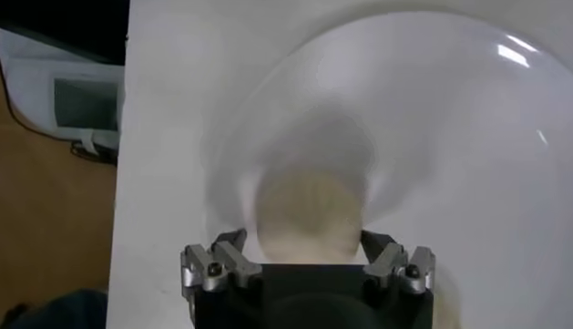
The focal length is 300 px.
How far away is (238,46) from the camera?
0.247 m

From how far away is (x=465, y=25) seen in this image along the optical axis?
0.214 meters

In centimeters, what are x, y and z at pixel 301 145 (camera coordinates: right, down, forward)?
(1.2, -1.5, 23.7)

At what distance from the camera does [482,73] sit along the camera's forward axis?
0.225 m

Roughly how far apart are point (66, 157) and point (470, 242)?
48.79 inches

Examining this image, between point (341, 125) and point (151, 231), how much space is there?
0.180 metres

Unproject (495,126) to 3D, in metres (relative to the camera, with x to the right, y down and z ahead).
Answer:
(0.165, -0.030, 0.233)

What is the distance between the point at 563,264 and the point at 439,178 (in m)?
0.121

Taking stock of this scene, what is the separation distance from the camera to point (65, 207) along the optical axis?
1.061m

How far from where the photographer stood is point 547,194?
23.4 cm

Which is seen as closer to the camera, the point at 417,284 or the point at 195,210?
the point at 417,284

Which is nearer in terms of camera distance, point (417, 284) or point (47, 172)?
point (417, 284)

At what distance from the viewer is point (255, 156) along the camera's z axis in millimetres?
232

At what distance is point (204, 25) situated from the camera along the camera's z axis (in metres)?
0.248

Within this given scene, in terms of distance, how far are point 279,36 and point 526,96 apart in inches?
7.85

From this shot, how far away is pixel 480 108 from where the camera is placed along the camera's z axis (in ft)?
0.760

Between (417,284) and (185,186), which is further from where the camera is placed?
(185,186)

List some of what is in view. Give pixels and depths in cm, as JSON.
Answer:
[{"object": "baozi", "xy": [309, 220], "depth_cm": 24.9}]
